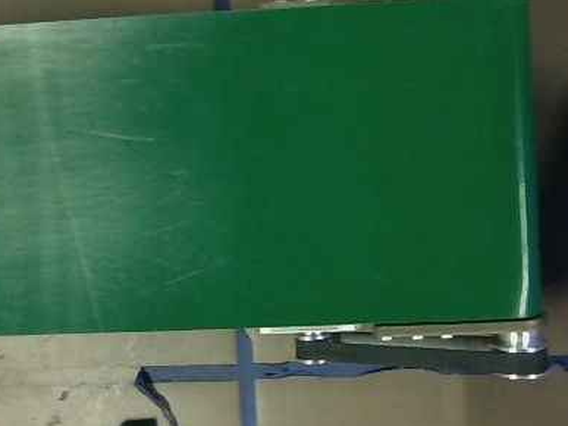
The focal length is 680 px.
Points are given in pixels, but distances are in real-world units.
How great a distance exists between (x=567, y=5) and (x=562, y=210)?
113 mm

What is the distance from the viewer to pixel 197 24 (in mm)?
314

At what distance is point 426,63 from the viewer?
12.10 inches

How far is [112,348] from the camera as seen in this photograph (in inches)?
16.26

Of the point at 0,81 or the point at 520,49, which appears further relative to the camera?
the point at 0,81

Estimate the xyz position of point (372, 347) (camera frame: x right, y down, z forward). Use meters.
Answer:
(0.044, 0.066, 0.338)

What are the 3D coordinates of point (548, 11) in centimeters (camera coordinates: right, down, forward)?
(14.5, -11.1, 36.4)

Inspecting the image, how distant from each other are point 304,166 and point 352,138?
0.03 m

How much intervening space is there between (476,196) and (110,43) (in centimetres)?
18.4

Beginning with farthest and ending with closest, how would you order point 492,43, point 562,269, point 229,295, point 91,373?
point 91,373 → point 562,269 → point 229,295 → point 492,43

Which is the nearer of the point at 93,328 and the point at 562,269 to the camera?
the point at 93,328

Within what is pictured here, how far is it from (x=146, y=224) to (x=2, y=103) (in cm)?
9.0

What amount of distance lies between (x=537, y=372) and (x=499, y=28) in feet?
0.52

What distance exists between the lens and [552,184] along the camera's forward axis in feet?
1.23

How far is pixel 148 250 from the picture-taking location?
33.0cm

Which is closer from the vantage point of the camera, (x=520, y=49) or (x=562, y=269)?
(x=520, y=49)

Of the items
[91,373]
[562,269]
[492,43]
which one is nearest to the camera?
[492,43]

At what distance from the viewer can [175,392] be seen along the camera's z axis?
412 mm

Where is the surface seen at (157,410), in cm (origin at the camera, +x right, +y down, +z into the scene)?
(-7.5, 11.7, 41.4)

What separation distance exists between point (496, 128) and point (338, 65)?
0.257ft

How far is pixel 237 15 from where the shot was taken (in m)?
0.31

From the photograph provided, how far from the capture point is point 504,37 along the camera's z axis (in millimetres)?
303

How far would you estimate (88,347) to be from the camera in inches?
16.32
